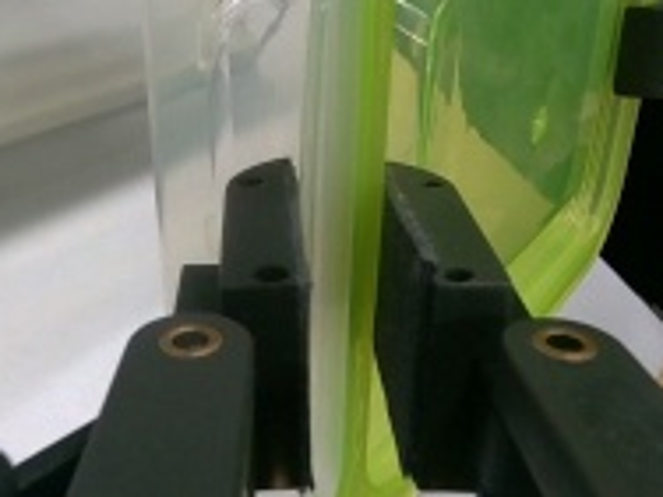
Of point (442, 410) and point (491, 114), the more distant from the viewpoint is point (491, 114).
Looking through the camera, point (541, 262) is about 22.1 cm away.
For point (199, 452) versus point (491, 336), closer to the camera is point (199, 452).
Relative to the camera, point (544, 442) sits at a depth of 6.7 cm.
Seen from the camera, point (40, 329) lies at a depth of 27.7 cm.
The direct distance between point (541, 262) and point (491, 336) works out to 14.4 cm.
